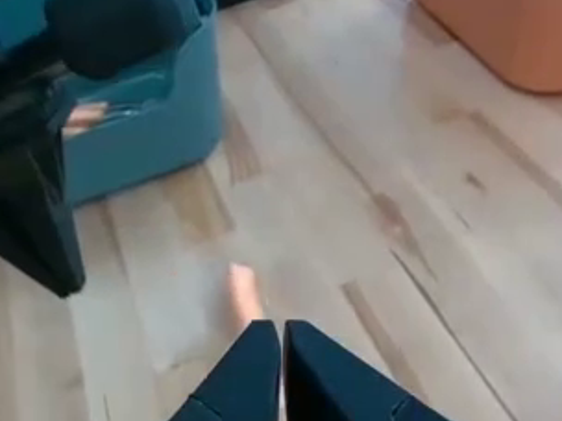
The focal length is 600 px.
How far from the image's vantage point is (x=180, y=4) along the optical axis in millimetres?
189

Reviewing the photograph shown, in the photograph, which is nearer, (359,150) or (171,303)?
(171,303)

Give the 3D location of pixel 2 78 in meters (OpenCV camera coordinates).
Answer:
(-0.094, -0.045, 0.200)

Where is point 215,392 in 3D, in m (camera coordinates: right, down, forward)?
(-0.008, 0.023, 0.075)

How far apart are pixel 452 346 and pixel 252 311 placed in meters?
0.125

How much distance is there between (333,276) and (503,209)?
12.8 centimetres

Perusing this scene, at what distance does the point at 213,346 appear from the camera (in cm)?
38.0

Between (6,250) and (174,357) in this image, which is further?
(174,357)

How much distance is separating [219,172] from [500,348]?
25.3 cm

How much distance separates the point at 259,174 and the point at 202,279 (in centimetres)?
10.9

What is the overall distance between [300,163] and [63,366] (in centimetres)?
23.8

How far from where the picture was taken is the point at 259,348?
9.1cm

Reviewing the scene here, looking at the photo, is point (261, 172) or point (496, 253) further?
point (261, 172)

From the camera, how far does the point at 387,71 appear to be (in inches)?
22.20

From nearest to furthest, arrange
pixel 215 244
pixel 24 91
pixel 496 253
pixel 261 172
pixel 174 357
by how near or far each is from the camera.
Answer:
pixel 24 91 → pixel 174 357 → pixel 496 253 → pixel 215 244 → pixel 261 172

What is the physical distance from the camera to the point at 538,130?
48.0 cm

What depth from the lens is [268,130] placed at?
52.7 centimetres

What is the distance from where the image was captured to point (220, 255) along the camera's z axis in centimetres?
43.3

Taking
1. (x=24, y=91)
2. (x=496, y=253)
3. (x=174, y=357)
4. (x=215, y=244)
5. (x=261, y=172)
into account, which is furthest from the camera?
(x=261, y=172)

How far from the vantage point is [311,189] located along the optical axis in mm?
469

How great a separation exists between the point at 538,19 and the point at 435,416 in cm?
44.5

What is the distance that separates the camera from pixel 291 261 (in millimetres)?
421

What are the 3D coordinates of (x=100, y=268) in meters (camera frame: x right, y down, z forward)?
(-0.134, 0.043, 0.439)
